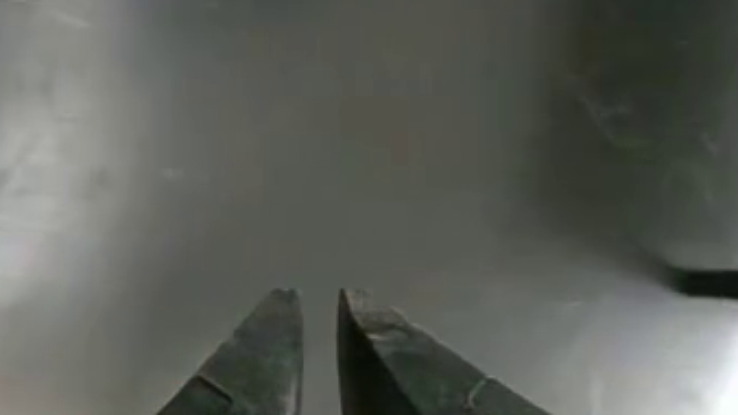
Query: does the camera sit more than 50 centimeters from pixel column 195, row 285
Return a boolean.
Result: false
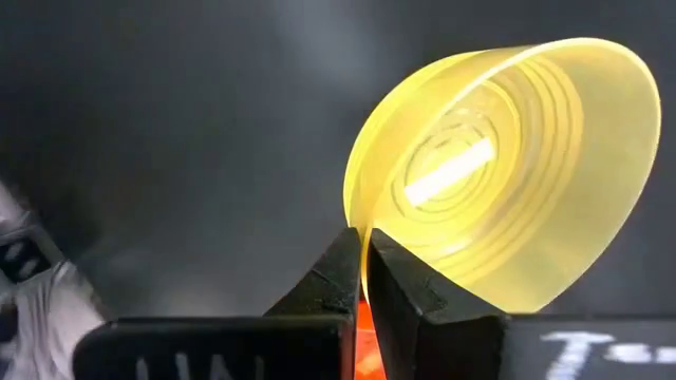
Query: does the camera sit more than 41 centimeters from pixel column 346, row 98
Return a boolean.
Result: false
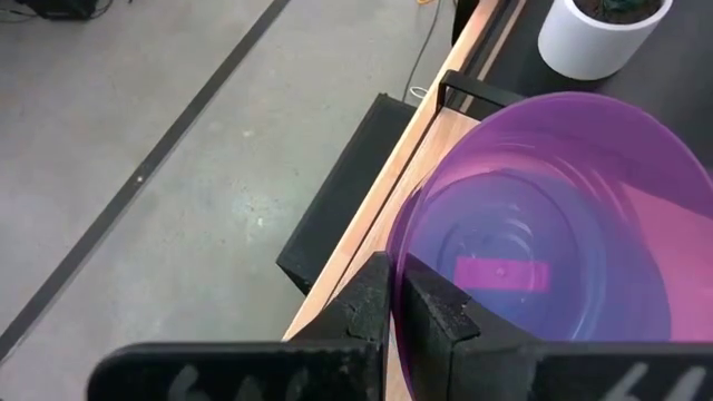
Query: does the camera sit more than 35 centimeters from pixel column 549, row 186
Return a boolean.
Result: false
